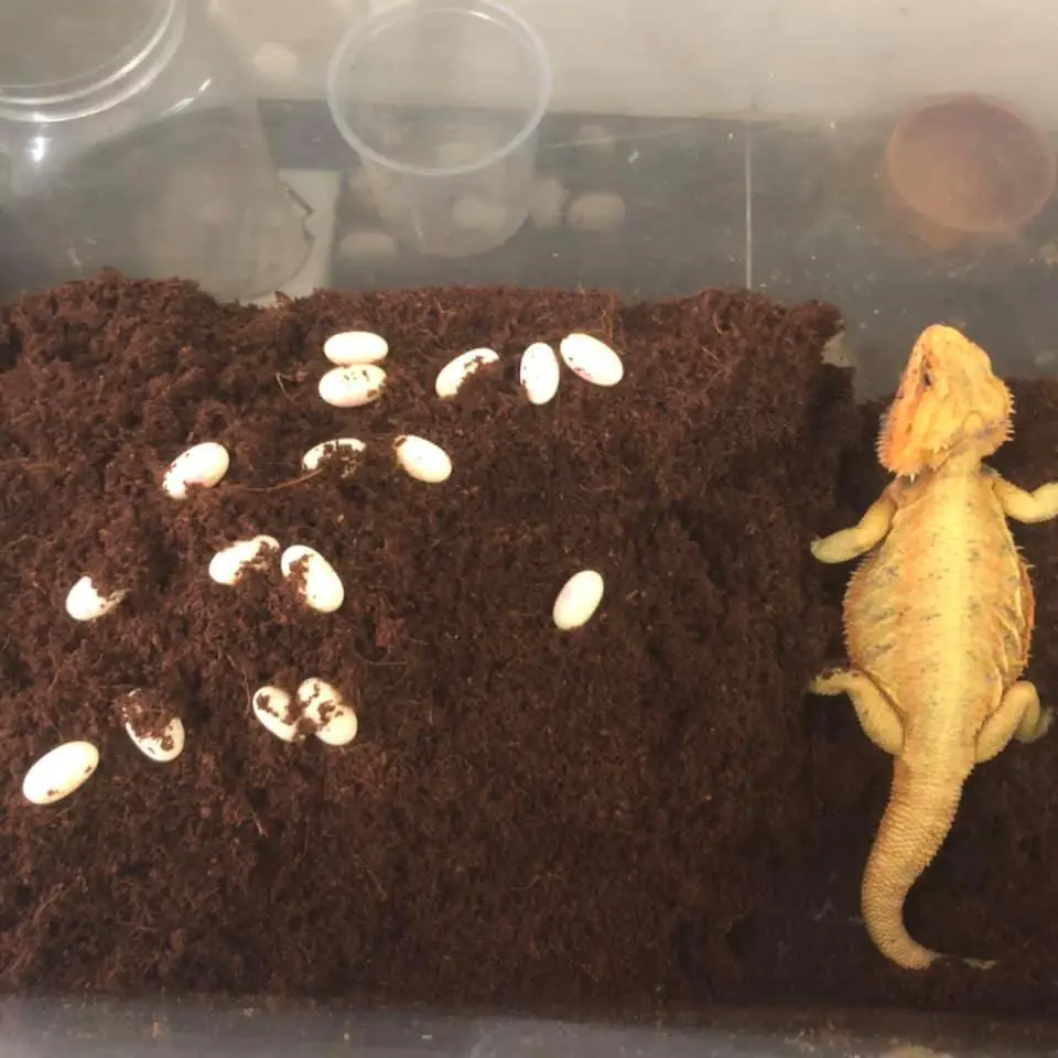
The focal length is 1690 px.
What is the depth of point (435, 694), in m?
0.526
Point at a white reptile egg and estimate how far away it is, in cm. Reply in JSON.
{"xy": [60, 773], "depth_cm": 50.8}
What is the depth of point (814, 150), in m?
0.713
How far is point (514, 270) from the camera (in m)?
0.696
